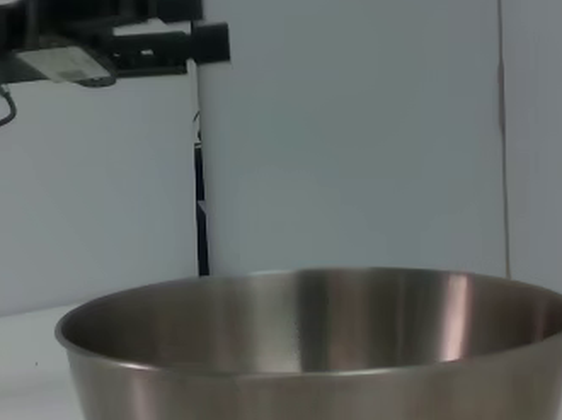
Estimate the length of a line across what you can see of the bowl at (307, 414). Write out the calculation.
Real size ≈ 18.0 cm
Edges: (84, 414), (556, 414)
Size in pixels = 556 - 84 = 472 px
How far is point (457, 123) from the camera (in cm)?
79.2
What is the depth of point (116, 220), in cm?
102.1
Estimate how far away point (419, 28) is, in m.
0.82
